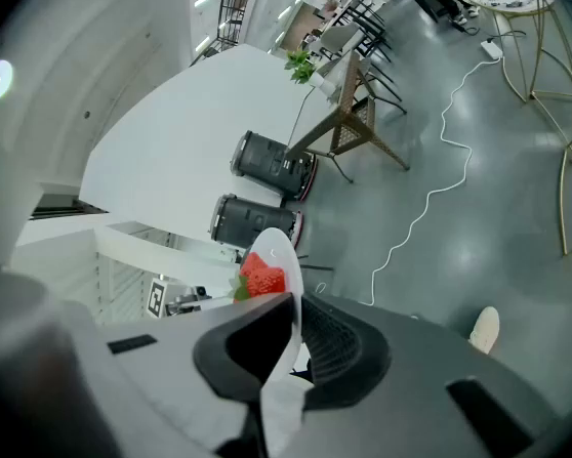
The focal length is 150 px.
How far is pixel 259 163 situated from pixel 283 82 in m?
2.174

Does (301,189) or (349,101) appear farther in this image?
(301,189)

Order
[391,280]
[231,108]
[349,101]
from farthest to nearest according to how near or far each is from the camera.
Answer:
[231,108] > [391,280] > [349,101]

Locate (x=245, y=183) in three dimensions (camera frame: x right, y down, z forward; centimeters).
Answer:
(-64.1, -70.0, 234.1)

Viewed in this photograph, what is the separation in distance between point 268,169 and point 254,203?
1.472ft

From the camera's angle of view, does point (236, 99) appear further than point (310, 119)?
Yes

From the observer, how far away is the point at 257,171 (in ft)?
5.900

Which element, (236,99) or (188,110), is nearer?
(188,110)

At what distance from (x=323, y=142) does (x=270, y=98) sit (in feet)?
4.960

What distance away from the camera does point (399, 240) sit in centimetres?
78.5

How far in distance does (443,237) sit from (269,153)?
6.140ft

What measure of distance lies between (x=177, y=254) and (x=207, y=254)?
178.7 centimetres

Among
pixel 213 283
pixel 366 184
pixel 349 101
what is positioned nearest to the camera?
pixel 349 101

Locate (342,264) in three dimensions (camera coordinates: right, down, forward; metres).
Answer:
(0.449, 0.291, 1.171)

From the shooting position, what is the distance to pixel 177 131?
1.904 meters

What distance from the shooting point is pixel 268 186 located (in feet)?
6.706

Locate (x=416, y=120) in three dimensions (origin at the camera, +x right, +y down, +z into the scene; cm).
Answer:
(92.4, -77.3, 73.0)

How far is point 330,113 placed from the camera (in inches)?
22.48

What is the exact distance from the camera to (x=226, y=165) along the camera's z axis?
2.215m

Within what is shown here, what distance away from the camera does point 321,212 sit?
5.360 ft

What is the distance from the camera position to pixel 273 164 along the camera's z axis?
1.824 m

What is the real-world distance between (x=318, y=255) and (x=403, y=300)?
90.0cm

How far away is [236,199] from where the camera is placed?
178.1 cm
